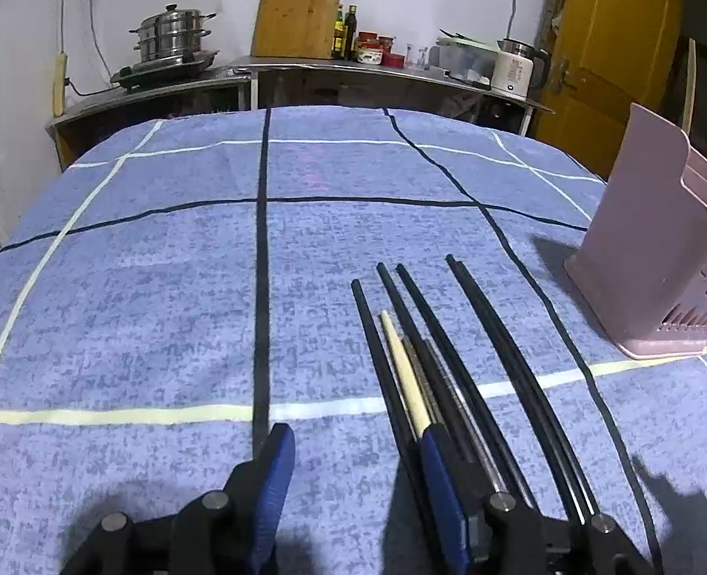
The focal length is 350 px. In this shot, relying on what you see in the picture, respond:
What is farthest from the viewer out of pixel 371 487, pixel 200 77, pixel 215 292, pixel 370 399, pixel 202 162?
pixel 200 77

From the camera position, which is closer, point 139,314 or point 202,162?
point 139,314

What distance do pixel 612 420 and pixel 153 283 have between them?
21.9cm

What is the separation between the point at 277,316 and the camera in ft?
0.465

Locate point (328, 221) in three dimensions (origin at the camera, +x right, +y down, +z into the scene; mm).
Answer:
(-14, -38, 198)

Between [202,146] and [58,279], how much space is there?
7.49 inches

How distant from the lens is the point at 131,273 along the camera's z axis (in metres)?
0.152

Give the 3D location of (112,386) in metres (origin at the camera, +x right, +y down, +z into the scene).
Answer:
(-0.091, 0.033, 0.106)

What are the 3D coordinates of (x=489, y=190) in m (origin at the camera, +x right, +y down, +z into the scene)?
(0.109, -0.081, 0.265)

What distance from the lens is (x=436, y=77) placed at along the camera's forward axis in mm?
978

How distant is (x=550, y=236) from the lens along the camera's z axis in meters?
0.227

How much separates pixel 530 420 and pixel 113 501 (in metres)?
0.151

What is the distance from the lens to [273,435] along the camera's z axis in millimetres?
97

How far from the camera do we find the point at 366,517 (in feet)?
0.285

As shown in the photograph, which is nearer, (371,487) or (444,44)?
(371,487)

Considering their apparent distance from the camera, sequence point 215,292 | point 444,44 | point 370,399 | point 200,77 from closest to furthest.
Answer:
point 370,399
point 215,292
point 200,77
point 444,44

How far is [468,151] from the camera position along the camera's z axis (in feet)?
1.141

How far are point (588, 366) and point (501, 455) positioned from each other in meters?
0.074

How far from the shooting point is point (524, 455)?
105 millimetres

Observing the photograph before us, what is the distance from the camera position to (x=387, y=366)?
12.9 centimetres

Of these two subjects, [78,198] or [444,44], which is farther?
[444,44]

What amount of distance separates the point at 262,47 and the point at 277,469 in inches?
53.36

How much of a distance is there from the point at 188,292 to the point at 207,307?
0.014m
